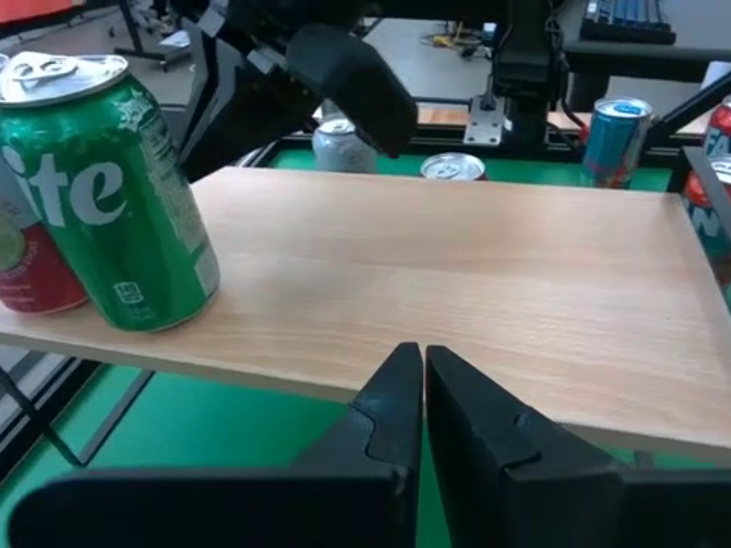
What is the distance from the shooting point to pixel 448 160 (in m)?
0.435

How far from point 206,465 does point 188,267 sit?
191 millimetres

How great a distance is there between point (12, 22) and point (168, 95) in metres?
2.243

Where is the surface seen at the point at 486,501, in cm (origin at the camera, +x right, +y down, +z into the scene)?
(1.6, 3.0, 6.4)

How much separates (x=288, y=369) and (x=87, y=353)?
0.366ft

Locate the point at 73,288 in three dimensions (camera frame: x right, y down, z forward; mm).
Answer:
(-158, 8, 269)

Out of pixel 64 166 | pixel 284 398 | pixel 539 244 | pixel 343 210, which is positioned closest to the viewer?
pixel 64 166

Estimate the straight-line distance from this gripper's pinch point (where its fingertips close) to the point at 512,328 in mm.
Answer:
145

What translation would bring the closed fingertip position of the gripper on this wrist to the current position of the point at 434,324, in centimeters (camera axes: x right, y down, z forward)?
(2.2, 0.5, 13.7)

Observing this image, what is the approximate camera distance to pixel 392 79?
20.3 cm

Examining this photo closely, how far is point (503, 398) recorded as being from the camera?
77 mm

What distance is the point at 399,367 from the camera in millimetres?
90

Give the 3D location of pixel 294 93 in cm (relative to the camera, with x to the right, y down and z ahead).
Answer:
(-3.5, -8.9, 24.5)

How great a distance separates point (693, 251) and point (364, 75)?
215 millimetres

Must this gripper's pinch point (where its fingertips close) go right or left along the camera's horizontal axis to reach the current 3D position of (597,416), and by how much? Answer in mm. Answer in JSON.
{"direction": "right", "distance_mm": 82}

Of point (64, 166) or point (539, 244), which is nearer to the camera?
point (64, 166)

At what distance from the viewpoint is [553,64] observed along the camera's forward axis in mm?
600

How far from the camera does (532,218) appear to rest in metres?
0.315

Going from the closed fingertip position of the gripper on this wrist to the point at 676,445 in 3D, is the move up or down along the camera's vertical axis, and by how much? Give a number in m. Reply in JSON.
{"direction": "down", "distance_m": 0.047}

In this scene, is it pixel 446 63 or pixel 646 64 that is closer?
pixel 646 64

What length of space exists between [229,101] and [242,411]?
0.835 ft

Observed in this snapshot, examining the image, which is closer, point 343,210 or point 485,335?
point 485,335

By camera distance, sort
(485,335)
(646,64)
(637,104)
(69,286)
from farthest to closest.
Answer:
(646,64), (637,104), (69,286), (485,335)

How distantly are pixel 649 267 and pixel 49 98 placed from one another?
295 mm

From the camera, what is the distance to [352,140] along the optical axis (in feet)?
1.659

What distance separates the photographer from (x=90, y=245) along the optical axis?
0.217 m

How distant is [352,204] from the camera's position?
1.124ft
